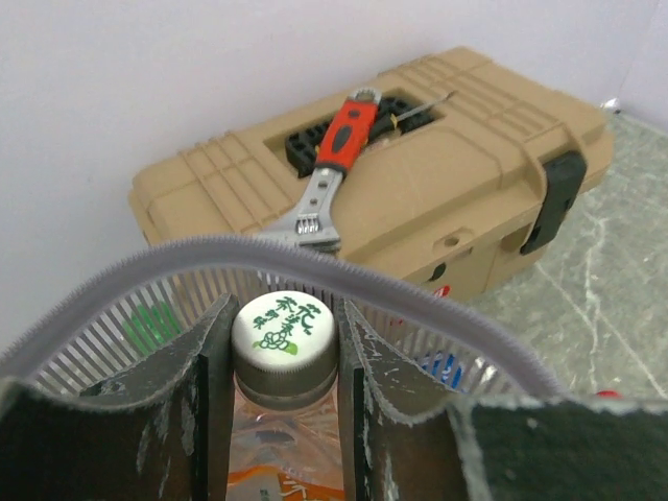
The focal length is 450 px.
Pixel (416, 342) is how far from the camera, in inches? 8.8 inches
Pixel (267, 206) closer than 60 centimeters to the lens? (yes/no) yes
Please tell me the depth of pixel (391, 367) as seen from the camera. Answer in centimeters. 8.9 centimeters
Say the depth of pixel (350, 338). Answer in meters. 0.108 meters
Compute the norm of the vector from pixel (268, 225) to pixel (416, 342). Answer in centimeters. 15.6 centimeters
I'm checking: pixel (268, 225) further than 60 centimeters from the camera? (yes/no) no
